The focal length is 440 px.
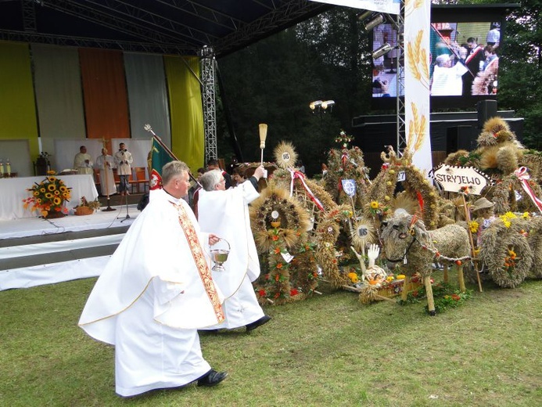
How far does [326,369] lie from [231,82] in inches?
769

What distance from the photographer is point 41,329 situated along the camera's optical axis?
4.88 meters

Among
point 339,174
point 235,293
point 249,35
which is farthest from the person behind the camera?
point 249,35

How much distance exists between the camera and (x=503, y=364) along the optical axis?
361 centimetres

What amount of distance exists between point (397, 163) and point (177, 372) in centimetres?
415

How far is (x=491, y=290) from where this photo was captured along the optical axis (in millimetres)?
5566

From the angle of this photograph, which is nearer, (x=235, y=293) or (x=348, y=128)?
(x=235, y=293)

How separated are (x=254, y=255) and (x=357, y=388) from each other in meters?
1.70

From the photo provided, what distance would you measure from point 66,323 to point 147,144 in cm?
1144

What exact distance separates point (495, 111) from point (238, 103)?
1366cm

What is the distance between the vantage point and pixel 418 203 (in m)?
6.23

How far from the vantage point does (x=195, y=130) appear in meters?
15.6

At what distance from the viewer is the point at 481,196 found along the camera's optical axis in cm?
720

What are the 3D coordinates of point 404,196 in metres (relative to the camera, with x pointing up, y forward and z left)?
(0.10, 6.36, -1.94)

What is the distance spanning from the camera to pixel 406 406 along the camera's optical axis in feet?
10.0

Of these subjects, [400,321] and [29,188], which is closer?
[400,321]

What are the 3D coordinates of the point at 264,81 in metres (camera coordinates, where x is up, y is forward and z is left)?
(5.95, 21.48, 0.31)

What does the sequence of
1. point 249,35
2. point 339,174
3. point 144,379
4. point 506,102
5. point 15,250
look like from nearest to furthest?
point 144,379, point 15,250, point 339,174, point 249,35, point 506,102

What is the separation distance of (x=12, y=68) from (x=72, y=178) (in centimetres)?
549

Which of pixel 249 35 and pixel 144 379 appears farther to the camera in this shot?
pixel 249 35

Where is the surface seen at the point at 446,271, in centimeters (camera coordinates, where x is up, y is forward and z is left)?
(-87, 563, -226)

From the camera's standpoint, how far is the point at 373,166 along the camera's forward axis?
47.5 feet

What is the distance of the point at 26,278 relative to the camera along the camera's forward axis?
6414mm
